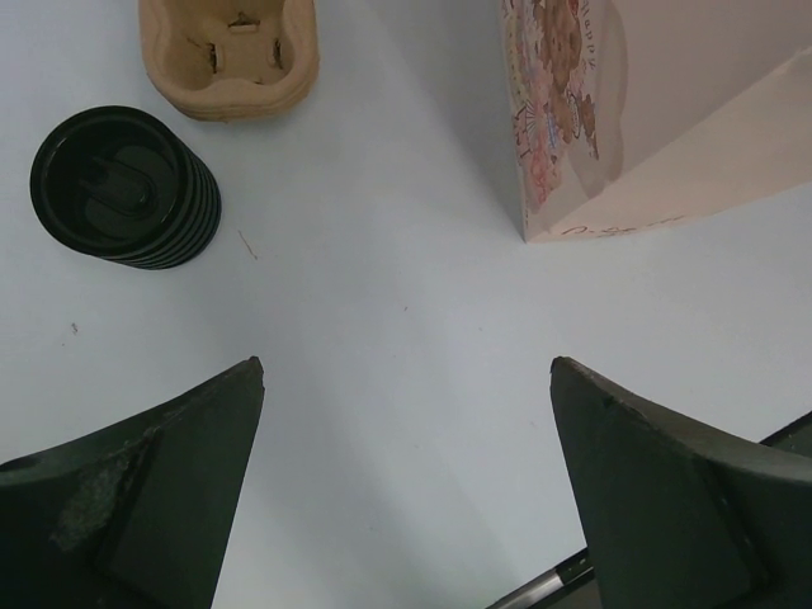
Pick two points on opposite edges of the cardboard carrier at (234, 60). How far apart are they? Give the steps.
Actual span ≈ 10.6 cm
Edge pixels: (144, 60), (317, 60)
Span in pixels = 317 - 144 = 173 px
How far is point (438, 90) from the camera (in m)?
0.37
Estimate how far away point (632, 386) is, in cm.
36.2
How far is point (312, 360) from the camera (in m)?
0.36
